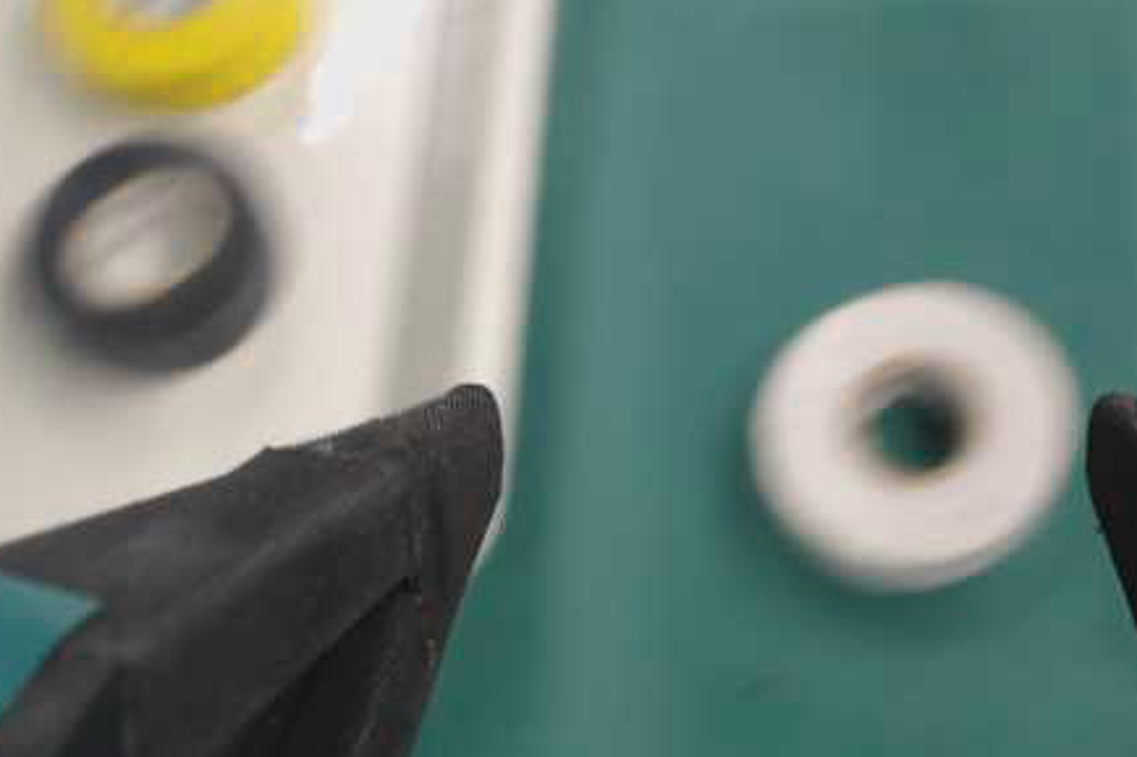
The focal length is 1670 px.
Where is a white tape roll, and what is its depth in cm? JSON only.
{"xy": [894, 525], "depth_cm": 42.1}
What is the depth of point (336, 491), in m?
0.126
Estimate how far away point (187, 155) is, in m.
0.468
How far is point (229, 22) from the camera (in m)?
0.490
